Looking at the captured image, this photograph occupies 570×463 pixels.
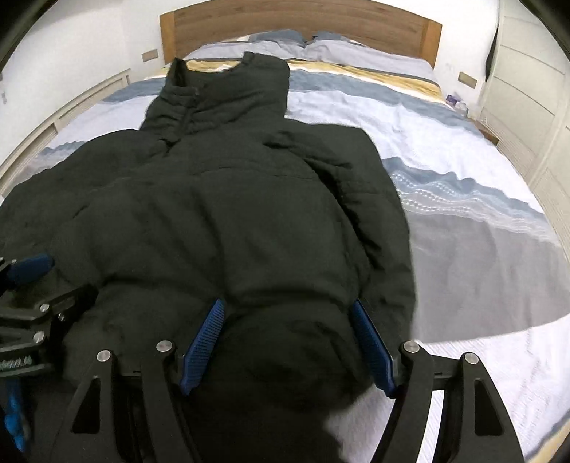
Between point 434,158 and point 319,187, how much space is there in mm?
310

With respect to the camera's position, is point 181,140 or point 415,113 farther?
point 415,113

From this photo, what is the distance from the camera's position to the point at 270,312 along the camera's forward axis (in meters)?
0.10

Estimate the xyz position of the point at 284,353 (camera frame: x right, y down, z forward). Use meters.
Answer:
(0.000, 0.052, 0.086)

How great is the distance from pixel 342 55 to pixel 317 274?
1.17 m

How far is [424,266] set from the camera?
0.578 ft

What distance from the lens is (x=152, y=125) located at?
299 mm

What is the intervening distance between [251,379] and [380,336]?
0.06 metres

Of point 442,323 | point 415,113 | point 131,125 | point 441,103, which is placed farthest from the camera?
point 441,103

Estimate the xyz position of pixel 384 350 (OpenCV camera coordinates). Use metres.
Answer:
(0.038, 0.045, 0.070)

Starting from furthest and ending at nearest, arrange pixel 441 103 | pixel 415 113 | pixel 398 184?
pixel 441 103 → pixel 415 113 → pixel 398 184

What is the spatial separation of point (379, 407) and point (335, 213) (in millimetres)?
132

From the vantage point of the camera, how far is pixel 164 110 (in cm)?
29.5

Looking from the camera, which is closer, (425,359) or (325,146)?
(425,359)

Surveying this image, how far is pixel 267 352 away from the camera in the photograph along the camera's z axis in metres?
0.09

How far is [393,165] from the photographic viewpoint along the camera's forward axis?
0.921 ft

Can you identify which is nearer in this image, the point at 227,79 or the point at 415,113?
the point at 227,79

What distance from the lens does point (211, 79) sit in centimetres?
27.0

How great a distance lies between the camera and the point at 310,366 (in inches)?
3.32

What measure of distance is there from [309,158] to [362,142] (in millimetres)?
71

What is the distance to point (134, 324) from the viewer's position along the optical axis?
9.1 cm

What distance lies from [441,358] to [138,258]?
0.515ft

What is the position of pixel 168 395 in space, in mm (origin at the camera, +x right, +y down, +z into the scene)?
(-35, 47, 46)
